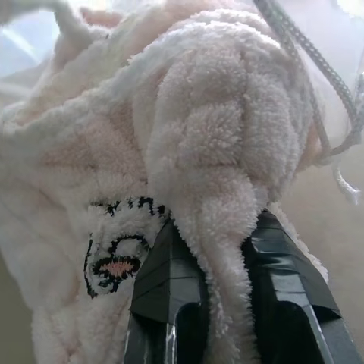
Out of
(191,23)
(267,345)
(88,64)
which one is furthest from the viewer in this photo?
(88,64)

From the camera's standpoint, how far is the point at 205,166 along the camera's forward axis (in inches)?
2.67

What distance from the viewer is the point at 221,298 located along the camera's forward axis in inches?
2.42

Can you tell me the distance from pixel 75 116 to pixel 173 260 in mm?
66

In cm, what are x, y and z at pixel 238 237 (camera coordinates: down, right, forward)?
(1.2, 1.2, 6.4)

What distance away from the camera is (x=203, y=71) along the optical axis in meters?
0.070

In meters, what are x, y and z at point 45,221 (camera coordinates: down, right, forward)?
(0.015, -0.053, 0.116)

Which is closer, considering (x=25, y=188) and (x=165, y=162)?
(x=165, y=162)

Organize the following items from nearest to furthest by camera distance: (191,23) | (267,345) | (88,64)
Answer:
(267,345) < (191,23) < (88,64)

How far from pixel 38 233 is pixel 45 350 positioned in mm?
41

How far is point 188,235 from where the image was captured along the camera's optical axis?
0.067 meters

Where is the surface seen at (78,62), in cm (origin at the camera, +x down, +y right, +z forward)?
(-4.7, -4.0, 11.8)

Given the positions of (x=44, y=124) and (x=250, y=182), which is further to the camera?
(x=44, y=124)

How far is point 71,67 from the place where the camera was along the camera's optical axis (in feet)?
0.399

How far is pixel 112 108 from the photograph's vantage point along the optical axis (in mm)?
96

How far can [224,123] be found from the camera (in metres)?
0.068

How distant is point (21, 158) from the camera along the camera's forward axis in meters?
0.117

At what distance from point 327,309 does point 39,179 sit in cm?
10.5

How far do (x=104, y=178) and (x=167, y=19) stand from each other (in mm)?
54

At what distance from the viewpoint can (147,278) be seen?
2.39 inches

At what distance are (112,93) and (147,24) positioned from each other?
0.083 feet

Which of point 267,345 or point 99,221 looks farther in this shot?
point 99,221

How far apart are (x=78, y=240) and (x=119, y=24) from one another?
7.7 cm
